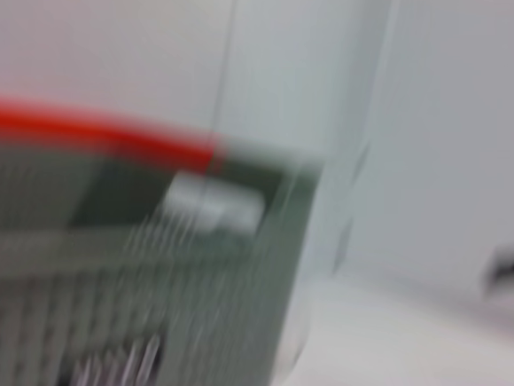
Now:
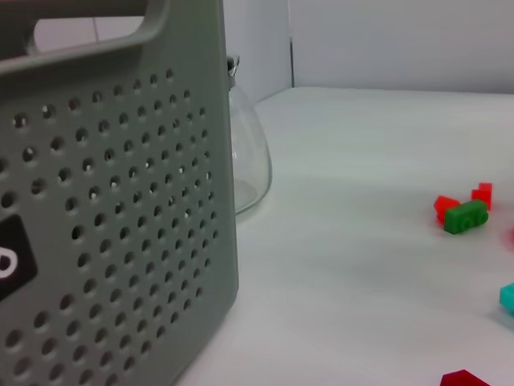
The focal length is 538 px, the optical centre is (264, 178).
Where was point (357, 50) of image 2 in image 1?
[407, 247]
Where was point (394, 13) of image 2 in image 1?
[446, 226]
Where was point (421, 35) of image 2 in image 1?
[466, 250]
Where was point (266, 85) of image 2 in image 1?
[321, 256]
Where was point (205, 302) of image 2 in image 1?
out of view
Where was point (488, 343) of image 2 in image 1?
out of view
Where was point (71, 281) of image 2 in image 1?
[180, 365]
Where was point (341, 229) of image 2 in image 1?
out of view
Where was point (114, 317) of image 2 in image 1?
out of view
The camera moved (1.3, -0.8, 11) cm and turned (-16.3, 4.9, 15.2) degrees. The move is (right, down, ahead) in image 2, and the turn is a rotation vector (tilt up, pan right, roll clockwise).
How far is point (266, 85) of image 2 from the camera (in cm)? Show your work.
Same point in image 1: (321, 256)
Lens distortion: small
Without the rotation = (321, 256) rotated by (16.3, -4.9, -15.2) degrees = (273, 92)
Disparity in x = 273 − 266 = 7 px, too small to triangulate
Estimated depth ≈ 80.1 cm
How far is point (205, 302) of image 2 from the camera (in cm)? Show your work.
Same point in image 1: out of view, so can't triangulate
Estimated depth ≈ 26.1 cm
